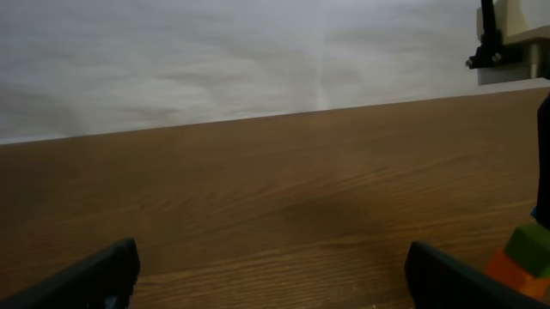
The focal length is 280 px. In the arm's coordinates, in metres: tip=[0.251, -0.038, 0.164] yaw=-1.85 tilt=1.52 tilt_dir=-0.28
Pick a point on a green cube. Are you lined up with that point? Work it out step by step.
Green cube: pixel (528, 245)
Spot straight below the gripper: below the picture
Error right in the picture ≈ 0.189 m
Error up in the picture ≈ 0.095 m
Picture right, in the arm's axes = (cos(yaw), sin(yaw)) = (cos(-1.85), sin(-1.85)) = (-0.276, -0.961)
Picture up, in the arm's axes = (-sin(yaw), cos(yaw)) = (0.961, -0.276)
Move = error right * picture right + error up * picture up = 0.189 * (-0.276, -0.961) + 0.095 * (0.961, -0.276) = (0.039, -0.208) m
Target = tip + move = (0.251, -0.038) + (0.039, -0.208) = (0.290, -0.246) m
Distance to move = sqrt(0.039^2 + (-0.208)^2) = 0.212 m
Lined up (within 0.02 m)? 0.212 >= 0.02, so no
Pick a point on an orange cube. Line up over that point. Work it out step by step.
Orange cube: pixel (503, 270)
Spot straight below the gripper: below the picture
Error right in the picture ≈ 0.185 m
Error up in the picture ≈ 0.098 m
Picture right, in the arm's axes = (cos(yaw), sin(yaw)) = (cos(-1.85), sin(-1.85)) = (-0.276, -0.961)
Picture up, in the arm's axes = (-sin(yaw), cos(yaw)) = (0.961, -0.276)
Move = error right * picture right + error up * picture up = 0.185 * (-0.276, -0.961) + 0.098 * (0.961, -0.276) = (0.043, -0.205) m
Target = tip + move = (0.251, -0.038) + (0.043, -0.205) = (0.294, -0.243) m
Distance to move = sqrt(0.043^2 + (-0.205)^2) = 0.209 m
Lined up before moving (within 0.02 m)? 0.209 >= 0.02, so no
